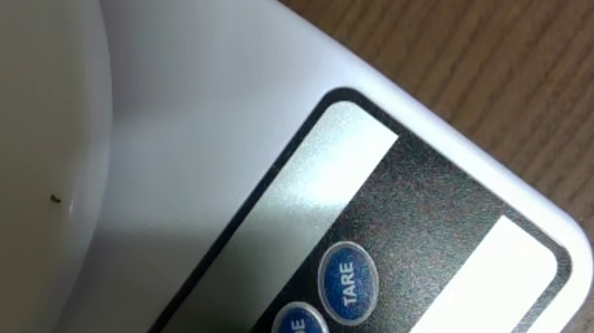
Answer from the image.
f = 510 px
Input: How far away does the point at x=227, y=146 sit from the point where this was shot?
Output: Depth: 92 mm.
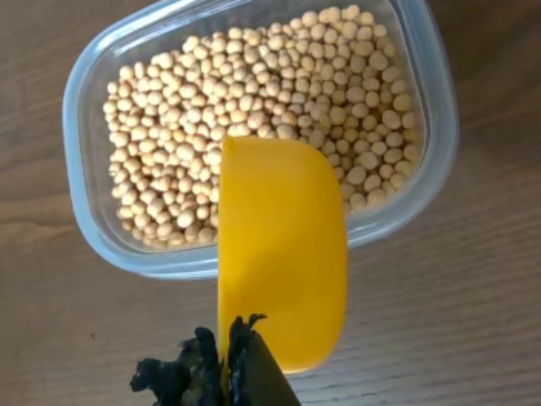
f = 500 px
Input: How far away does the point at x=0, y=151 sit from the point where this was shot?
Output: Depth: 321 mm.
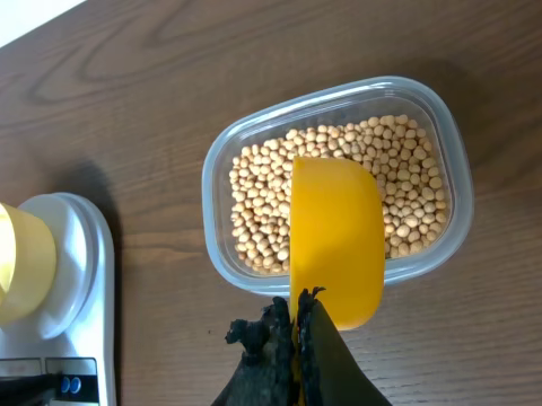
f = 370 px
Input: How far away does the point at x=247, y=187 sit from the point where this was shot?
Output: Depth: 257 mm.
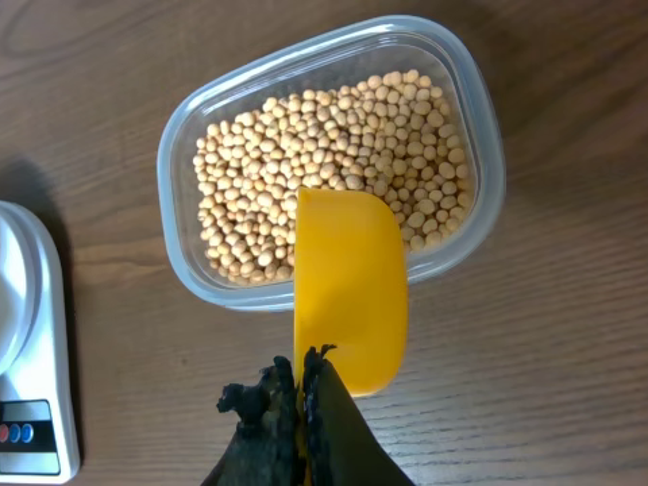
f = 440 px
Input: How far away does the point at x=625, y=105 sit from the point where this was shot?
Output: Depth: 230 mm.
